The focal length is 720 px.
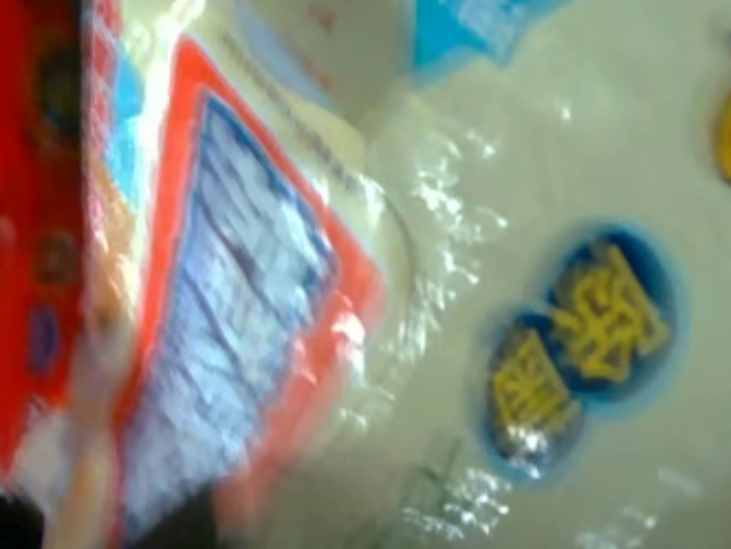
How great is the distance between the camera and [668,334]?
61mm

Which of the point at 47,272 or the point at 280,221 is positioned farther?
the point at 47,272

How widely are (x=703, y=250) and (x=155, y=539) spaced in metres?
0.061

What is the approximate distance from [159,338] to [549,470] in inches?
2.74

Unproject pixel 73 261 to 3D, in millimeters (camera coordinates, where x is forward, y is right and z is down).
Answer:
(164, -63, -3)

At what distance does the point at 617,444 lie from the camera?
0.217 feet

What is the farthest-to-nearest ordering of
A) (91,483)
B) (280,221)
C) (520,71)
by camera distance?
(91,483) → (280,221) → (520,71)

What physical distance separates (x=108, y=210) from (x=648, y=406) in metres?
0.090

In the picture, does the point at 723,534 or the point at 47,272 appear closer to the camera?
the point at 723,534

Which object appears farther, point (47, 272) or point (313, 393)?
point (47, 272)

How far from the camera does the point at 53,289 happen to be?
163mm

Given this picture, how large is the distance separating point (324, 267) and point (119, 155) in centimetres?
4.7

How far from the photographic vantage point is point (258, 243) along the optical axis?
88 mm

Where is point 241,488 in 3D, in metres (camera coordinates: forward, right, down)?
(0.093, -0.015, 0.027)

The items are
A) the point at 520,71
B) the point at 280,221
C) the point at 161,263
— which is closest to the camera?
the point at 520,71

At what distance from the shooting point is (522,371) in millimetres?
68

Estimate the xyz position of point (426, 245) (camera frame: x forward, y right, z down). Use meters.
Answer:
(0.069, 0.006, -0.003)

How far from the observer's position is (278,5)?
73 mm

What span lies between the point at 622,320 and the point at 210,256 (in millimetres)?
56

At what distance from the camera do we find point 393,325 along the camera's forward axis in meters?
0.073

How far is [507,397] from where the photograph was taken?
0.227ft

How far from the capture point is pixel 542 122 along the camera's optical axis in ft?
0.201
